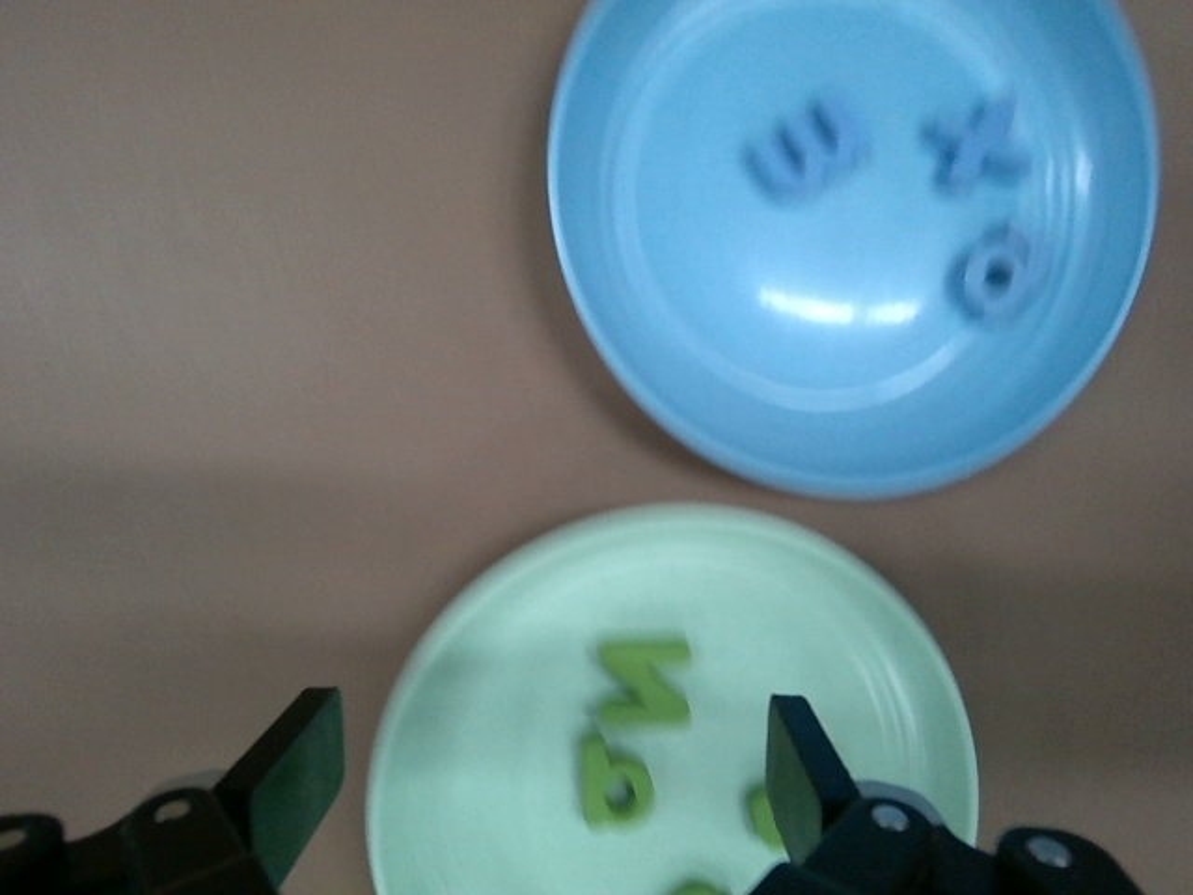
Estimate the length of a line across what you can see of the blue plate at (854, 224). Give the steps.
Real size ≈ 19.2 cm
Opposite edges: (560, 248), (1147, 248)
Apparent size = 1147 - 560 = 587 px
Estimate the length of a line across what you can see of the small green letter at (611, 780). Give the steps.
Real size ≈ 2.4 cm
Opposite edges: (580, 780), (651, 780)
Apparent size = 651 - 580 = 71 px
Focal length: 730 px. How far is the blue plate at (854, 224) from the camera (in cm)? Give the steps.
Depth = focal length × real size / apparent size = 730 × 19.2 / 587 = 23.9 cm
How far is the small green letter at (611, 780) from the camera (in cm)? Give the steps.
Depth = focal length × real size / apparent size = 730 × 2.4 / 71 = 24.7 cm
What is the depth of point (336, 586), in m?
0.24
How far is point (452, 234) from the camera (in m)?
0.24
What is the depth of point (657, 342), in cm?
23.6
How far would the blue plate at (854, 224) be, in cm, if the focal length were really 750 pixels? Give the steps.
Depth = focal length × real size / apparent size = 750 × 19.2 / 587 = 24.5 cm
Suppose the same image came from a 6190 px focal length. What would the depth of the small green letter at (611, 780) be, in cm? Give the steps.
Depth = focal length × real size / apparent size = 6190 × 2.4 / 71 = 209.2 cm
